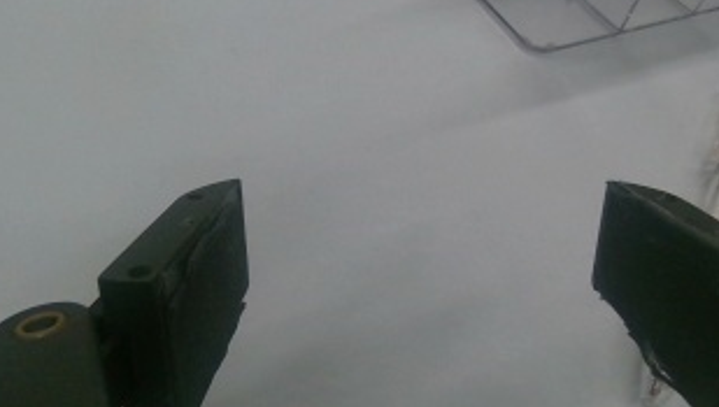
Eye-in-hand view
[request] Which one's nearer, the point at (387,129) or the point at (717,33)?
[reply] The point at (387,129) sits closer.
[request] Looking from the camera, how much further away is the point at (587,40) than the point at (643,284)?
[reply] About 11.7cm.
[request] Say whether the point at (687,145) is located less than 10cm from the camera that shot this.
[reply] No.
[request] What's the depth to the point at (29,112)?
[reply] 16.6cm from the camera.
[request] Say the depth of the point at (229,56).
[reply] 18.8cm.
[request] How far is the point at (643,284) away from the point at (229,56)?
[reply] Estimated: 15.7cm.
